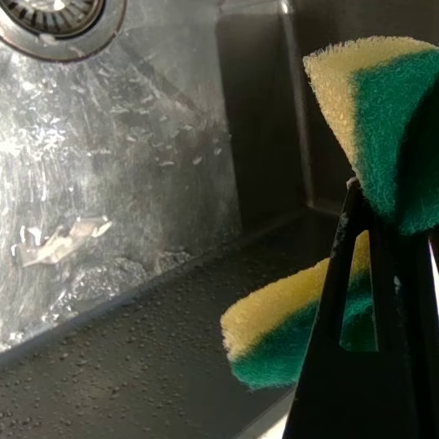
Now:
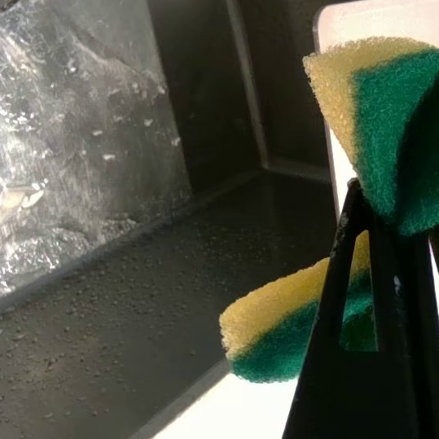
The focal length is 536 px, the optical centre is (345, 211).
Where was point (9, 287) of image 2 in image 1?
[73, 312]
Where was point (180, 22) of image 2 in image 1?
[245, 68]
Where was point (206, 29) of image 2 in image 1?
[267, 75]
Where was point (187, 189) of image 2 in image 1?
[239, 225]
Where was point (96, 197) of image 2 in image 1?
[156, 230]
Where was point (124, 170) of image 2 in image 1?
[183, 205]
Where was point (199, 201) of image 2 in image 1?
[249, 237]
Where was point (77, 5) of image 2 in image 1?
[157, 50]
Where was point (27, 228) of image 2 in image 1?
[93, 257]
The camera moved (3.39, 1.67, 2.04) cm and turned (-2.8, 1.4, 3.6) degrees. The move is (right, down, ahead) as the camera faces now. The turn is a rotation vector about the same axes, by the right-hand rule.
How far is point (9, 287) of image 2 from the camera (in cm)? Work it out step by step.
In image 1: (73, 312)
Lens distortion: small
Without the rotation = (73, 312) rotated by (2.8, -1.4, -3.6) degrees = (65, 304)
Shift in x = 65 - 9 = 56 px
Pixels from centre = 65 - 345 = -280 px
Depth = (focal length * move right - pixels from centre * move ahead) / shift = (536 * 3.39 - (-280) * 2.04) / 56 = (1817.04 - (-571.2)) / 56 = 2388.24 / 56 = 42.6 cm
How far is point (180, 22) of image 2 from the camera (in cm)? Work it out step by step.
In image 1: (245, 68)
Lens distortion: small
Without the rotation = (245, 68) rotated by (2.8, -1.4, -3.6) degrees = (220, 46)
Shift in x = 220 - 180 = 40 px
Pixels from centre = 220 - 345 = -125 px
Depth = (focal length * move right - pixels from centre * move ahead) / shift = (536 * 3.39 - (-125) * 2.04) / 40 = (1817.04 - (-255)) / 40 = 2072.04 / 40 = 51.8 cm
